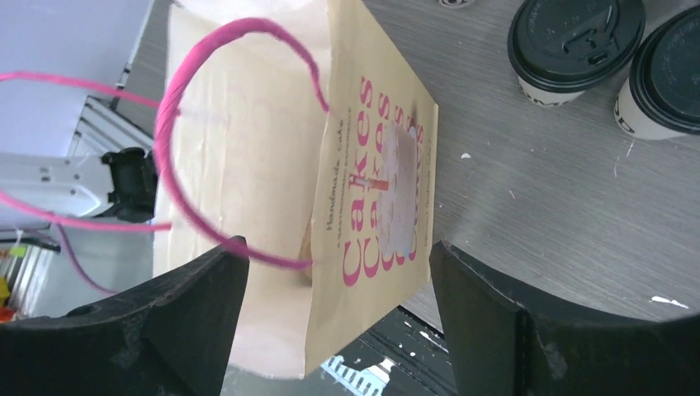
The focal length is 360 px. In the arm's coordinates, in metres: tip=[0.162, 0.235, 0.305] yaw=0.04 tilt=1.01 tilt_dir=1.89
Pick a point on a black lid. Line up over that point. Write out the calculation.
Black lid: at (574, 39)
Where the gripper would land: (444, 236)
Gap right in the image ≈ 0.119 m
Gap up in the image ≈ 0.149 m
Image right, in the arm's axes = (cos(yaw), sin(yaw)) = (cos(0.04), sin(0.04)) = (0.999, 0.040)
Image up, in the arm's axes = (-sin(yaw), cos(yaw)) = (-0.040, 0.999)
Move = gap right × image right + gap up × image up = 0.119 × (0.999, 0.040) + 0.149 × (-0.040, 0.999) = (0.113, 0.154) m
New position = tip + move = (0.162, 0.235) + (0.113, 0.154) = (0.275, 0.389) m
Distance to move = √(0.113² + 0.154²) = 0.191 m
Lined up already (within 0.02 m)? 0.191 ≥ 0.02, so no
